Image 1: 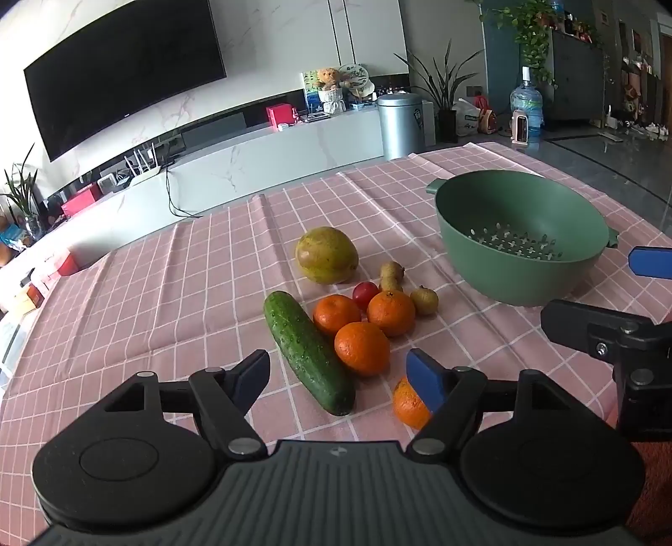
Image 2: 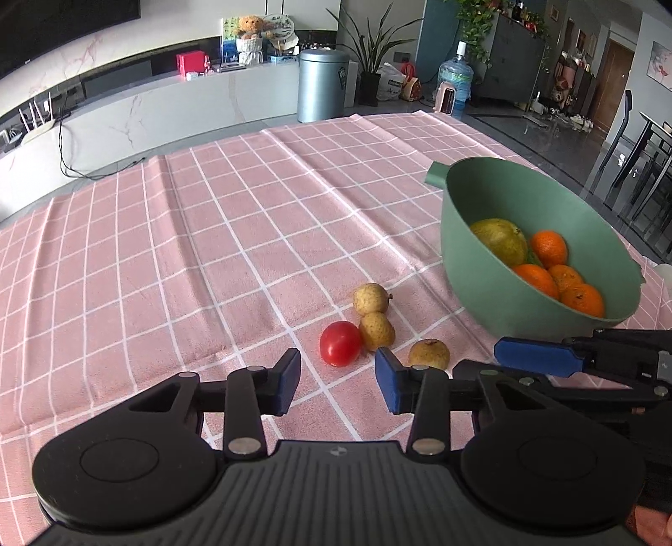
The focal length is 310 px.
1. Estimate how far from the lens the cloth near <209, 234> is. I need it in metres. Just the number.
0.273
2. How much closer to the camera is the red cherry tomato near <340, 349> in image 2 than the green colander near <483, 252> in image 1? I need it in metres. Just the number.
0.052
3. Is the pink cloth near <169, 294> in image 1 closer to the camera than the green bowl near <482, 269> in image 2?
no
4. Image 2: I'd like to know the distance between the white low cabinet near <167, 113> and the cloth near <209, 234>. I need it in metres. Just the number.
1.363
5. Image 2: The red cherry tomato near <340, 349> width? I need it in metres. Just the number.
0.027
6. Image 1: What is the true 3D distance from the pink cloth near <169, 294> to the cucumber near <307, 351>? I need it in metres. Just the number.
0.262
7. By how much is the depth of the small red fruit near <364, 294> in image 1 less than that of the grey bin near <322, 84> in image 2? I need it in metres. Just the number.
1.006
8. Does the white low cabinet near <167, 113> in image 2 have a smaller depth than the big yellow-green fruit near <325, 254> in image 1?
no
